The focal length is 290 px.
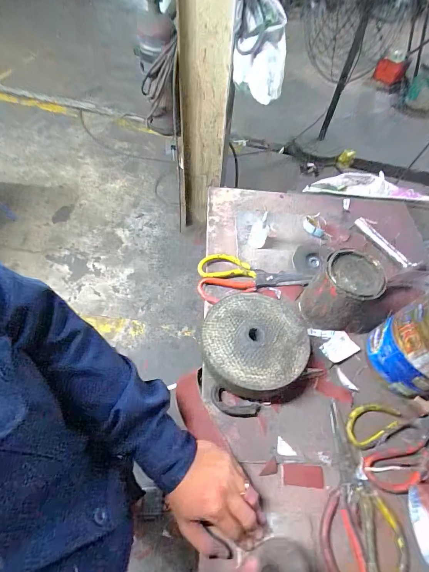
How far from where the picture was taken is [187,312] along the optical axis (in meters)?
1.551

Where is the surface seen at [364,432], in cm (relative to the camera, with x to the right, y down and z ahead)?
(24.2, 23.6, 47.7)

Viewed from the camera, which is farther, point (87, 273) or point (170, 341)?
point (87, 273)

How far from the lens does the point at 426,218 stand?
2.478 feet

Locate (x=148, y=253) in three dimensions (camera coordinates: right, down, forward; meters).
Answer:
(-0.392, -0.192, 1.759)

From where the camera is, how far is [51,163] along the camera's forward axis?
7.082 feet

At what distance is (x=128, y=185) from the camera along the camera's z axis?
2.081 m

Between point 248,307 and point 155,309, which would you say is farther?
point 155,309

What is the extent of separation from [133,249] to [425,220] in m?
1.442

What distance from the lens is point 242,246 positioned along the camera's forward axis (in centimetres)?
62.1

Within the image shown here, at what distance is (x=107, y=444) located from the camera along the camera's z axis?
337 millimetres

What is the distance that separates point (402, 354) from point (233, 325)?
0.818ft

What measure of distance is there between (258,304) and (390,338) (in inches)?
8.15

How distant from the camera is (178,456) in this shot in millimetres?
372

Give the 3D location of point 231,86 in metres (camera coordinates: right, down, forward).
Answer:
(0.067, -0.800, 1.179)

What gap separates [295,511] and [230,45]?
130.1cm

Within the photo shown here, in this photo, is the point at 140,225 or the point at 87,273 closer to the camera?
the point at 87,273

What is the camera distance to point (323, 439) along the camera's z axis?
1.433 ft

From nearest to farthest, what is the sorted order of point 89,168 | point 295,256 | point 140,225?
point 295,256
point 140,225
point 89,168

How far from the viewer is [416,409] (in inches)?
18.20

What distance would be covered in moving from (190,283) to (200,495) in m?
1.308

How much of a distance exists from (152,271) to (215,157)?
0.692 metres

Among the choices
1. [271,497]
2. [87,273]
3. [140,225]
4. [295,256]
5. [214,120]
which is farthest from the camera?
[140,225]
